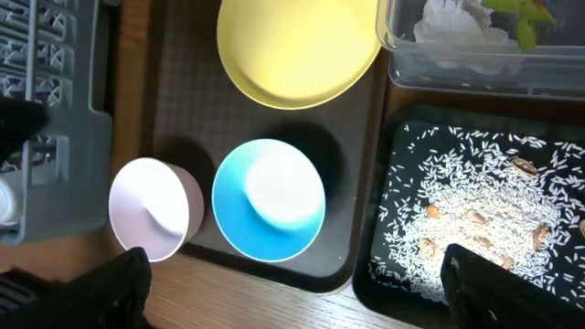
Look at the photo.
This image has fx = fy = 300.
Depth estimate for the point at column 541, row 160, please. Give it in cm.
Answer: 24.9 centimetres
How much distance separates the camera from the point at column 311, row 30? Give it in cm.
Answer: 31.4 centimetres
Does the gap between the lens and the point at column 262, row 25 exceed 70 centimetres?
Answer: no
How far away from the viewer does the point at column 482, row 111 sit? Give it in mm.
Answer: 263 millimetres
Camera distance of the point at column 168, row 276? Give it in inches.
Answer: 15.3 inches
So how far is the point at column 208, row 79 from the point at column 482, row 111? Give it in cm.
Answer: 29.3 centimetres
